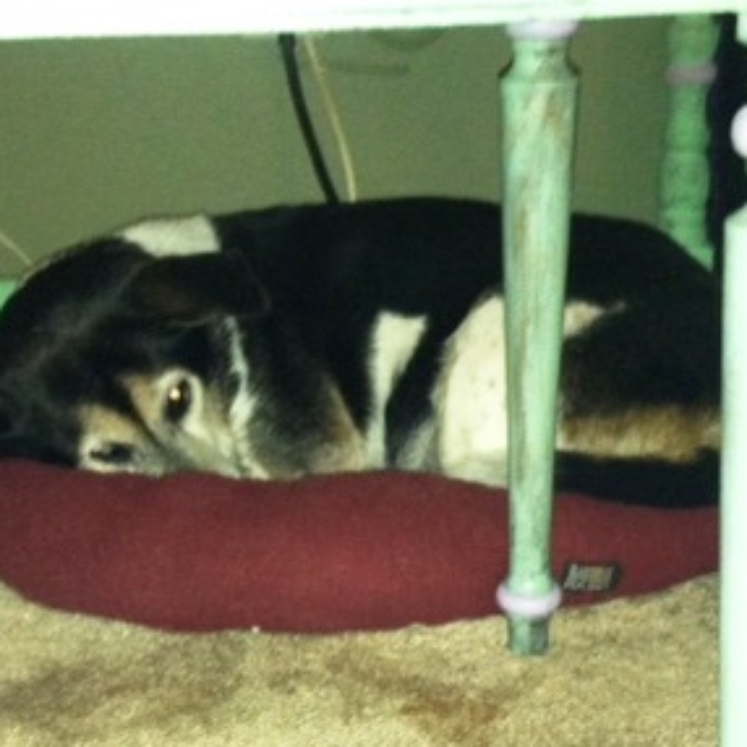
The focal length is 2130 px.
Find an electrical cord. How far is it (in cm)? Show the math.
Location: (304, 116)
Edges: (280, 35), (330, 202)
Apparent span = √((330 − 280)² + (202 − 35)²) = 174 px
Actual span ≈ 15.8 cm
Distance from the camera = focal length × actual span ÷ apparent span = 2130 × 15.8 ÷ 174 = 193.4 cm
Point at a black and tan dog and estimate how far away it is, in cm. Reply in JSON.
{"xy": [343, 348], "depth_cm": 169.7}
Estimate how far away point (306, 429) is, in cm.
170.8
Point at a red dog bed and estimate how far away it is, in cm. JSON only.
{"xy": [280, 539], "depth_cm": 147.0}
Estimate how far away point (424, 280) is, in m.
1.665
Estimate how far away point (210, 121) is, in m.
1.991
